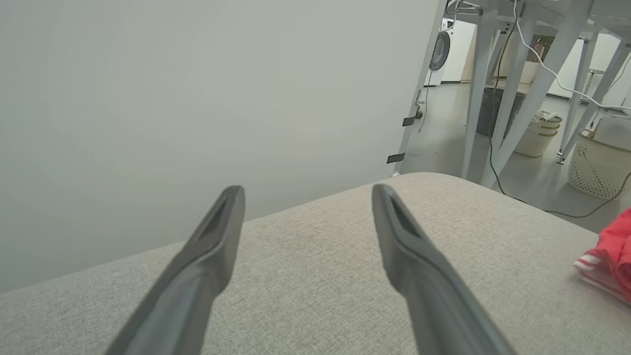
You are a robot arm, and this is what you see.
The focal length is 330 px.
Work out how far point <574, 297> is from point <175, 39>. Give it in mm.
roughly 513 millimeters
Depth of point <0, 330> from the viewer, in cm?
18.5 centimeters.
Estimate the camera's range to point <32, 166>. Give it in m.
Maybe 0.359 meters.
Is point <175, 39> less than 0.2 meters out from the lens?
No.
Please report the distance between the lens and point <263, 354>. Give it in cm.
Roughly 19.4 centimeters from the viewpoint.
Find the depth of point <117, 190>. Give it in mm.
About 433 millimeters.
